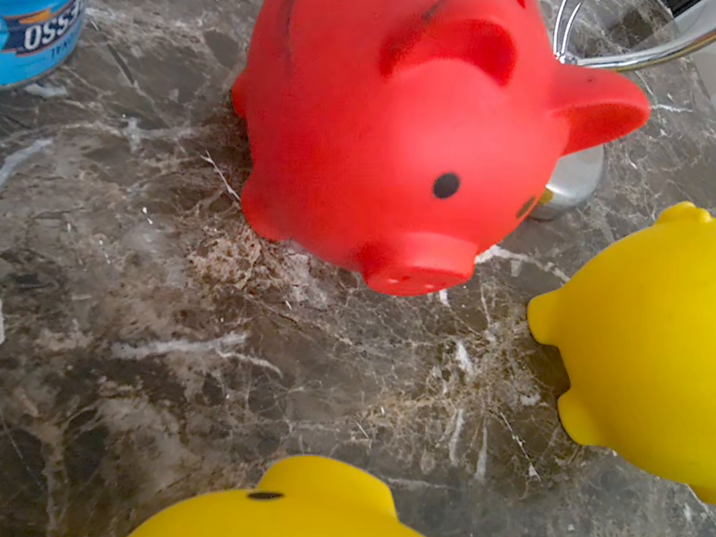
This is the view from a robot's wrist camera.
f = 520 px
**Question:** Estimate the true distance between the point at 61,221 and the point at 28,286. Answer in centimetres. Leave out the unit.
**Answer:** 2.3

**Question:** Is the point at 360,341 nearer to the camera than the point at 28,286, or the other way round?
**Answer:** point at 28,286

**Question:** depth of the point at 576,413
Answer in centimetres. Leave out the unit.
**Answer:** 27.8

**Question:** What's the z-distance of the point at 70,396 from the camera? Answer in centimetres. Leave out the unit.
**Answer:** 13.9

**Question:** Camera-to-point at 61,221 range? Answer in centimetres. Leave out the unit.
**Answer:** 15.3

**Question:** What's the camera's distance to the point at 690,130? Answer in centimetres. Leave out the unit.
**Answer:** 57.5

